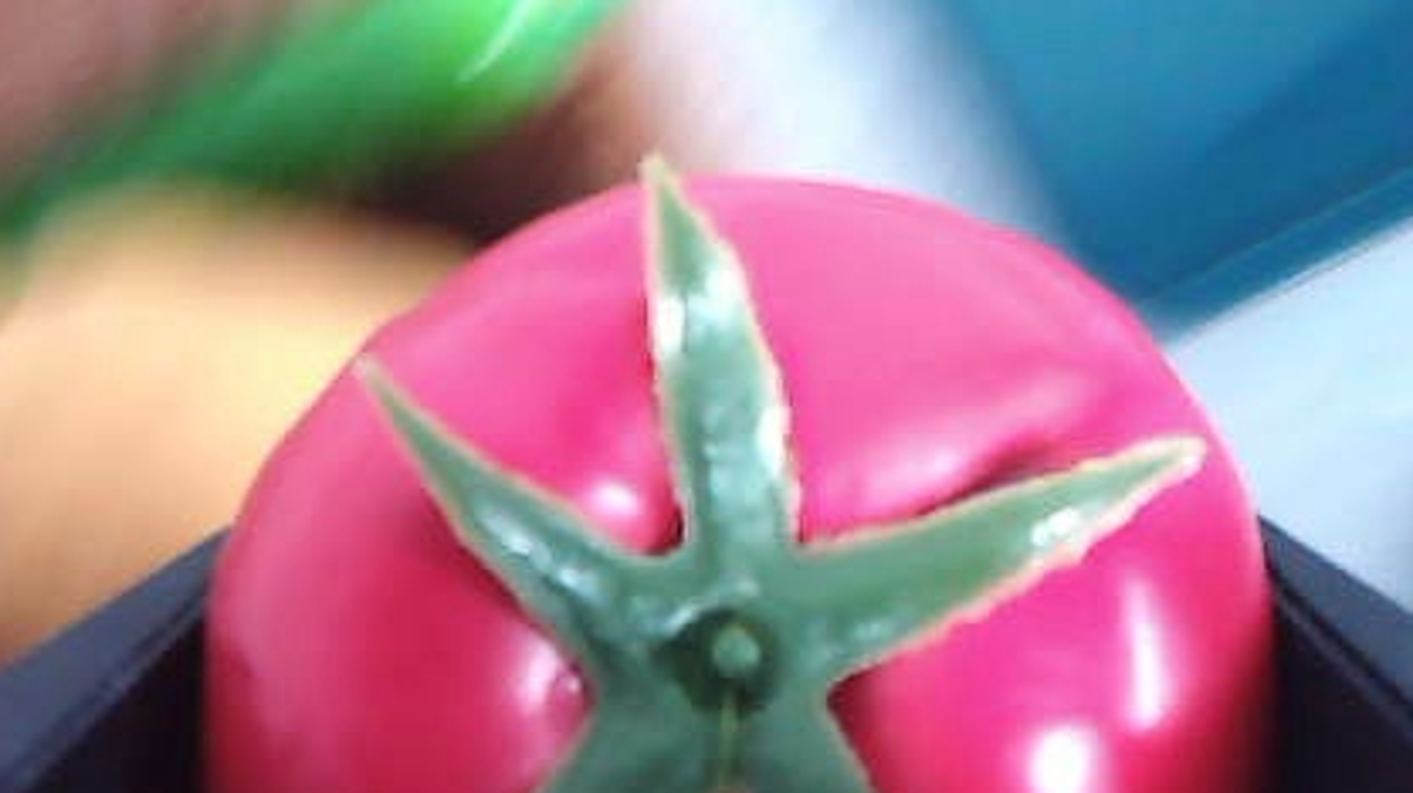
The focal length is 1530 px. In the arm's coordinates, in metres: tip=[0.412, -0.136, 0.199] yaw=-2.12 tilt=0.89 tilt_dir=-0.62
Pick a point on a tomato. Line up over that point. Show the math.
Tomato: pixel (736, 618)
Where the gripper would land: (755, 561)
Gap right in the image ≈ -0.004 m
Gap up in the image ≈ -0.011 m
Image right, in the arm's axes = (cos(yaw), sin(yaw)) = (cos(-2.12), sin(-2.12)) = (-0.522, -0.853)
Image up, in the arm's axes = (-sin(yaw), cos(yaw)) = (0.853, -0.522)
Move = gap right · image right + gap up · image up = -0.004 · (-0.522, -0.853) + (-0.011) · (0.853, -0.522) = (-0.007, 0.009) m
Target = tip + move = (0.412, -0.136) + (-0.007, 0.009) = (0.405, -0.127) m
Length of the move = √((-0.007)² + 0.009²) = 0.011 m
Lined up to begin with (within 0.02 m)? 0.011 < 0.02, so yes
